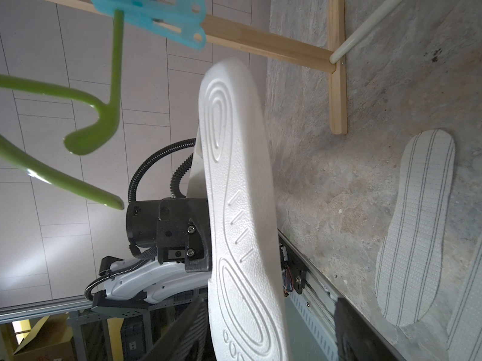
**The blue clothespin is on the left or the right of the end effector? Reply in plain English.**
I'd say left.

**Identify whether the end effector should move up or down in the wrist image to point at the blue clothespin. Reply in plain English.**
That's a move up.

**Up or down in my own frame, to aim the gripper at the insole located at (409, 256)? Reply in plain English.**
Go down.

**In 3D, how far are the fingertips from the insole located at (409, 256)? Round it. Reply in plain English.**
The gap is 23 cm.

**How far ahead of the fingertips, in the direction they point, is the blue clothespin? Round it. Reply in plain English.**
The blue clothespin: 8 cm.

